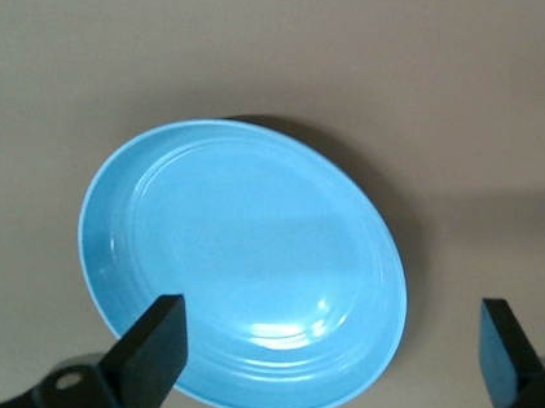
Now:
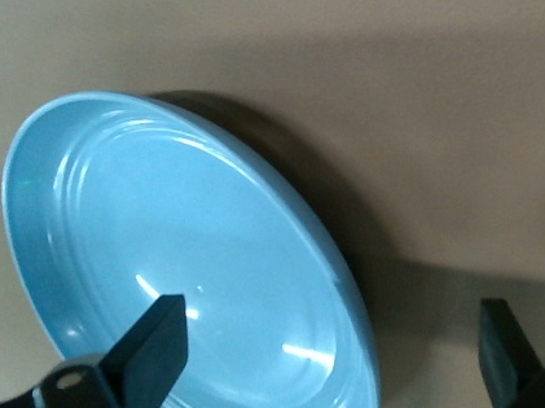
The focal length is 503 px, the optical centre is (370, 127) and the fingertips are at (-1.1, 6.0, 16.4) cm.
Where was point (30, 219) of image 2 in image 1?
[98, 233]
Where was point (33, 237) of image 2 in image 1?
[99, 248]
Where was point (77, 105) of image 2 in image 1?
[155, 136]
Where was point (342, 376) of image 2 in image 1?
[367, 310]
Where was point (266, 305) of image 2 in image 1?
[303, 271]
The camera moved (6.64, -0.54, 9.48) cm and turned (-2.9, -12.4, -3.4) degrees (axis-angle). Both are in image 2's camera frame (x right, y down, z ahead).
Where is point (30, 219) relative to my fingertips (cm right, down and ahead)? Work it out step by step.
Match in image 1: (98, 233)
Lens distortion: small
With the camera's turn undone = (98, 233) rotated by (2.9, 12.4, 3.4) degrees = (223, 187)
Shift in x = 223 - 30 = 193 px
Pixels from centre = 223 - 370 = -147 px
Depth = (focal length * move right - pixels from centre * move ahead) / shift = (503 * 6.64 - (-147) * 9.48) / 193 = (3339.92 - (-1393.56)) / 193 = 4733.48 / 193 = 24.5 cm
Right of the camera ≈ -16.8 cm
Down from the camera ≈ 4.5 cm
From the fingertips = (right, down, depth) - fingertips = (-16.8, 4.5, 24.5) - (-1.1, 6.0, 16.4) = (-15.7, -1.5, 8.1) cm
Would closing now pinch that exact spot? no
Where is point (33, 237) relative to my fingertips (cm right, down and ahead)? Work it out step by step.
Match in image 1: (99, 248)
Lens distortion: small
With the camera's turn undone = (99, 248) rotated by (2.9, 12.4, 3.4) degrees = (223, 201)
Shift in x = 223 - 33 = 190 px
Pixels from centre = 223 - 370 = -147 px
Depth = (focal length * move right - pixels from centre * move ahead) / shift = (503 * 6.64 - (-147) * 9.48) / 190 = (3339.92 - (-1393.56)) / 190 = 4733.48 / 190 = 24.9 cm
Right of the camera ≈ -17.0 cm
Down from the camera ≈ 5.5 cm
From the fingertips = (right, down, depth) - fingertips = (-17.0, 5.5, 24.9) - (-1.1, 6.0, 16.4) = (-15.9, -0.5, 8.5) cm
Would closing now pinch that exact spot? no
